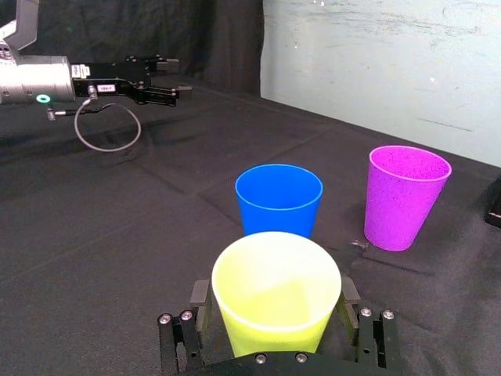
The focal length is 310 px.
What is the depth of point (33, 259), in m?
0.277
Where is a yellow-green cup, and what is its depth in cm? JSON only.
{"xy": [277, 281], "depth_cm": 18.3}
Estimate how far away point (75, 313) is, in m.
0.229
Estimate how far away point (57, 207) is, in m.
0.344
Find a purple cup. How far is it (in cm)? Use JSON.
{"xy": [402, 203], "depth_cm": 24.6}
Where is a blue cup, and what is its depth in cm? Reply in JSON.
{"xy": [279, 195], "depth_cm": 26.6}
